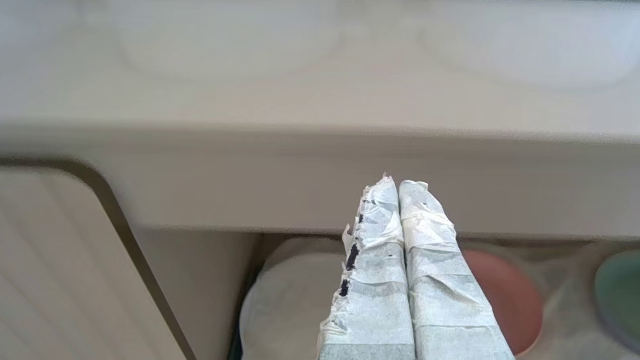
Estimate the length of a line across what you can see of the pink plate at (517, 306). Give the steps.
True span ≈ 16.3 cm
Edge pixels: (490, 253), (535, 341)
Apparent span = sqrt((535 - 490)^2 + (341 - 253)^2) = 99 px
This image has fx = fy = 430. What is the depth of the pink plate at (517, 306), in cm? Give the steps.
Depth = focal length * true span / apparent span = 430 * 16.3 / 99 = 70.8 cm
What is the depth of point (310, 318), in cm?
66.7
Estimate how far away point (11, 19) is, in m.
0.37
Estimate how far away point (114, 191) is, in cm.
31.3
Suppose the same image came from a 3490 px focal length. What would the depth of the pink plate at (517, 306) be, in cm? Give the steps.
Depth = focal length * true span / apparent span = 3490 * 16.3 / 99 = 574.6 cm
